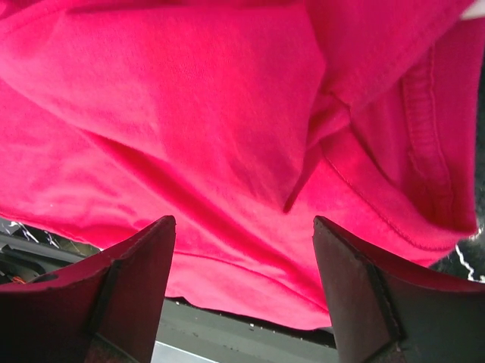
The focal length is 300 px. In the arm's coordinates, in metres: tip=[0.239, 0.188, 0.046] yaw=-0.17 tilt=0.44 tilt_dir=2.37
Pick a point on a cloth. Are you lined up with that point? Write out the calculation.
Cloth: at (245, 119)
Spot straight below the gripper: (263, 184)
Error right in the image ≈ 0.000 m
Error up in the image ≈ 0.054 m
Image right, in the arm's axes = (cos(yaw), sin(yaw)) = (cos(-0.17), sin(-0.17)) = (0.986, -0.169)
Image up, in the arm's axes = (-sin(yaw), cos(yaw)) = (0.169, 0.986)
Move = error right · image right + error up · image up = 0.000 · (0.986, -0.169) + 0.054 · (0.169, 0.986) = (0.009, 0.053) m
Goal = tip + move = (0.239, 0.188) + (0.009, 0.053) = (0.248, 0.241) m
Length of the move = √(0.009² + 0.053²) = 0.054 m
Lined up (within 0.02 m)? 0.054 ≥ 0.02, so no
